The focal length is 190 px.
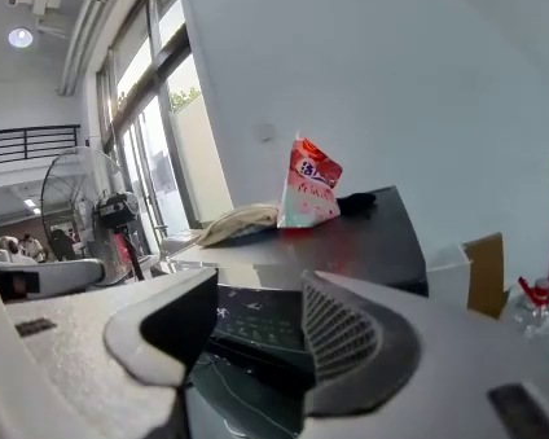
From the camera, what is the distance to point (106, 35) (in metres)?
1.841

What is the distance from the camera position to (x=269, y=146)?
1017mm

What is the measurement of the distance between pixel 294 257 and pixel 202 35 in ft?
5.153

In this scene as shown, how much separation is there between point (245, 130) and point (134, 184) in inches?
104.82

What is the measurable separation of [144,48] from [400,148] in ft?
10.685

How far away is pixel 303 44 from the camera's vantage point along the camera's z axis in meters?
0.723

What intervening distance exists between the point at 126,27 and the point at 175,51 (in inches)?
88.49

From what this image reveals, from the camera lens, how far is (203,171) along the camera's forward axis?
5.886ft

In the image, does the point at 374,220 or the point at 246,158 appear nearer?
the point at 374,220

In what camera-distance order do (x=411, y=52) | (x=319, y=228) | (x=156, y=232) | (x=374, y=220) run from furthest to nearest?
1. (x=156, y=232)
2. (x=411, y=52)
3. (x=319, y=228)
4. (x=374, y=220)

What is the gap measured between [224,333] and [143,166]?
2.856 metres

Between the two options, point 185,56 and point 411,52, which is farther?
point 185,56

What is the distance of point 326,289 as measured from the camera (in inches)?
3.57

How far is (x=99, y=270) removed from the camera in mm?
157

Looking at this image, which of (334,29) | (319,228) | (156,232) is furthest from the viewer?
(156,232)

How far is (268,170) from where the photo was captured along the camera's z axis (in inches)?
42.19

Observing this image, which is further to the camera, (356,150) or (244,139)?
(244,139)

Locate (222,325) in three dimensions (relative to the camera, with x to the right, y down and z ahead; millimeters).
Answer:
(-88, 189, 327)

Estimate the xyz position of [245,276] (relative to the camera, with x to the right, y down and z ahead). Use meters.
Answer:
(-0.046, 0.093, 0.316)

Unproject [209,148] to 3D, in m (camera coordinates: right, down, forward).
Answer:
(-0.609, -0.648, 1.665)

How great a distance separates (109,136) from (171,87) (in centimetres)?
226.6

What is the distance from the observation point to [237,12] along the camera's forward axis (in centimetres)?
77.7

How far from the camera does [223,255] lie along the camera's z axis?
446mm
